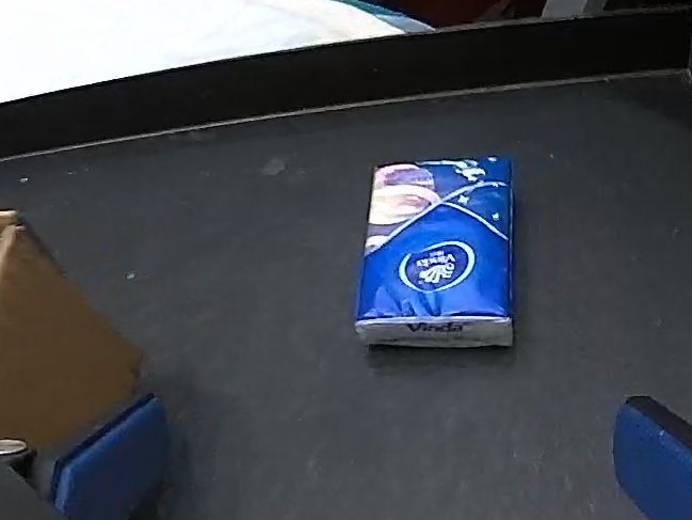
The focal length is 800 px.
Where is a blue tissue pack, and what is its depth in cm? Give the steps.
Location: (439, 257)
Edges: (363, 253), (513, 253)
Size in the image = 513 - 363 = 150 px
True size ≈ 5.1 cm
Depth = focal length · true size / size in the image = 800 · 5.1 / 150 = 27.2 cm
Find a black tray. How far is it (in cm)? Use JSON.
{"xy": [261, 257], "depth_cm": 30.4}
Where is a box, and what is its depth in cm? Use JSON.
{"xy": [26, 331], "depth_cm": 19.1}
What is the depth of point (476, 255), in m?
0.26
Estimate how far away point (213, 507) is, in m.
0.24
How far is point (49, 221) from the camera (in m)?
0.34
